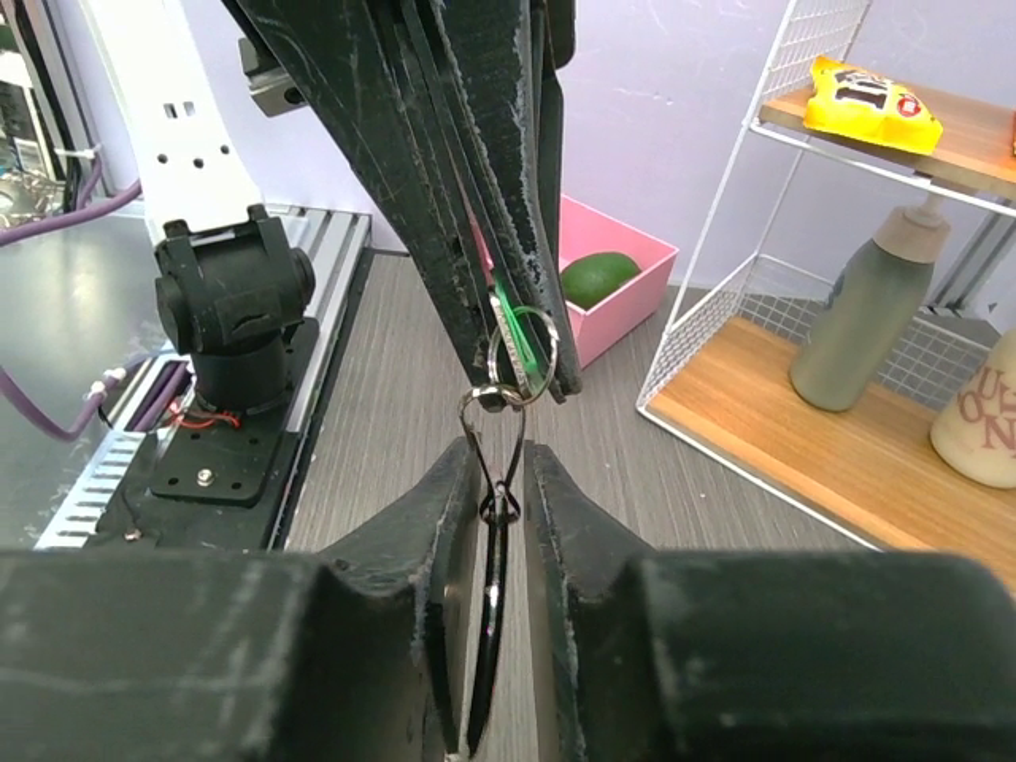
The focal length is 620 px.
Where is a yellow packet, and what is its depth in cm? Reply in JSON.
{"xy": [859, 103], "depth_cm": 31.9}
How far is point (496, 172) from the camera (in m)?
0.105
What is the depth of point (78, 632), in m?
0.031
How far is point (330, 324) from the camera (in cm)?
55.1
